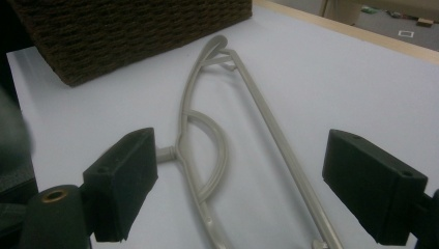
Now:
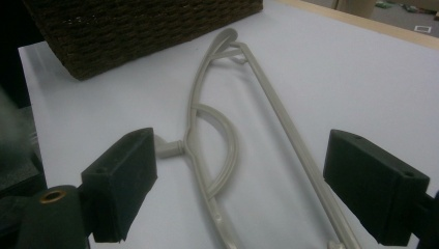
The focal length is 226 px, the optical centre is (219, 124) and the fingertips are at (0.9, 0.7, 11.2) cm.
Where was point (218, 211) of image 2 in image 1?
[209, 215]
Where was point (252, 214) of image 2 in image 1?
[241, 216]
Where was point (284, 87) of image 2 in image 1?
[272, 93]
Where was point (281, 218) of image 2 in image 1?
[268, 220]
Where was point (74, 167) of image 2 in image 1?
[67, 170]
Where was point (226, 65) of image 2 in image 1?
[216, 72]
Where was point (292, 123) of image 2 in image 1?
[280, 128]
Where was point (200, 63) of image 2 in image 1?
[191, 70]
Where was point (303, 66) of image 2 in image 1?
[291, 73]
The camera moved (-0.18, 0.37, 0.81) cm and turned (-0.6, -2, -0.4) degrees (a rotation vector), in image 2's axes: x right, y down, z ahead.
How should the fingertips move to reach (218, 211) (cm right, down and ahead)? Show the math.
Match in image 1: (209, 215)
Lens distortion: small
Corrected for the turn = (209, 215) rotated by (0.6, 2, 0.4) degrees = (216, 212)
Disparity in x = 216 - 218 = -2 px, too small to triangulate
Depth by eye ~ 17.7 cm
Right of the camera = (x - centre x) * depth / focal length = (218 - 219) * 17.7 / 226 = -0.1 cm
Down from the camera = (y - centre y) * depth / focal length = (211 - 124) * 17.7 / 226 = 6.8 cm
From the fingertips = (right, down, depth) - fingertips = (-0.1, 6.8, 17.7) - (0.9, 0.7, 11.2) = (-1.0, 6.1, 6.5) cm
Would the fingertips close on that exact spot? no
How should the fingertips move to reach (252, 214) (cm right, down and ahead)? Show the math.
Match in image 1: (241, 216)
Lens distortion: small
Corrected for the turn = (241, 216) rotated by (0.6, 2, 0.4) degrees = (248, 214)
Disparity in x = 248 - 252 = -4 px, too small to triangulate
Depth by eye ~ 17.8 cm
Right of the camera = (x - centre x) * depth / focal length = (252 - 219) * 17.8 / 226 = 2.6 cm
Down from the camera = (y - centre y) * depth / focal length = (214 - 124) * 17.8 / 226 = 7.1 cm
From the fingertips = (right, down, depth) - fingertips = (2.6, 7.1, 17.8) - (0.9, 0.7, 11.2) = (1.7, 6.4, 6.6) cm
Would the fingertips close on that exact spot? no
